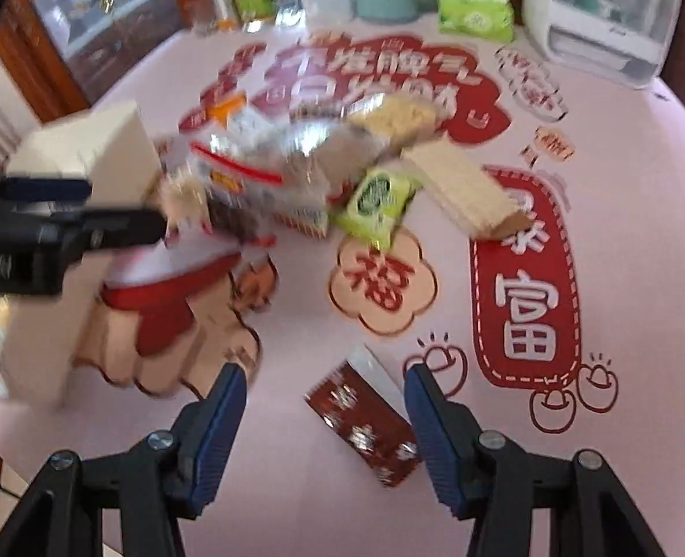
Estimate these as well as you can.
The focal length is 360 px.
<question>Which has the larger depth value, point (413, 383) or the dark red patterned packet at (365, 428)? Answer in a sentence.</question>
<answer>I'd go with the dark red patterned packet at (365, 428).</answer>
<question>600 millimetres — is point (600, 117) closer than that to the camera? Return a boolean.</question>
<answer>true</answer>
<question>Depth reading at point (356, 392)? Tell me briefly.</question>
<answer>Around 215 millimetres.</answer>
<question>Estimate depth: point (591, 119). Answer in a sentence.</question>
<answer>I'd estimate 350 millimetres.</answer>
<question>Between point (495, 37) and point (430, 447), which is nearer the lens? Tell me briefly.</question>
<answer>point (430, 447)</answer>
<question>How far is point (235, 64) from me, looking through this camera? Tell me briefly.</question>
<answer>474 millimetres.</answer>
